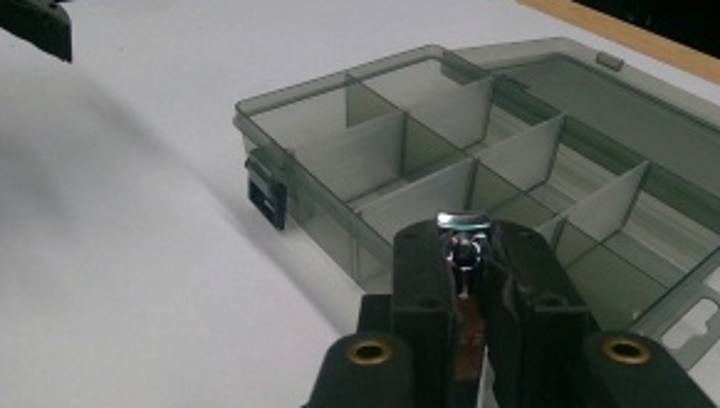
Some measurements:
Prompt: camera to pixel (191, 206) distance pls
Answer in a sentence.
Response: The depth of pixel (191, 206) is 27.2 centimetres.

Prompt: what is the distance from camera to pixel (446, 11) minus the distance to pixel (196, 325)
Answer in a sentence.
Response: Relative to pixel (196, 325), pixel (446, 11) is further back by 25.4 centimetres.

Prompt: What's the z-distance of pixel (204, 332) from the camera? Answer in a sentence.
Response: Relative to the camera, pixel (204, 332) sits at a depth of 21.4 centimetres.

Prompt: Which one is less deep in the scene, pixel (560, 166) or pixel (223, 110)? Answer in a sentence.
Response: Of pixel (560, 166) and pixel (223, 110), nearest the camera position is pixel (560, 166).

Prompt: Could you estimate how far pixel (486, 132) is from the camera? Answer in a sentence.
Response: The camera sees pixel (486, 132) at a depth of 31.0 centimetres.

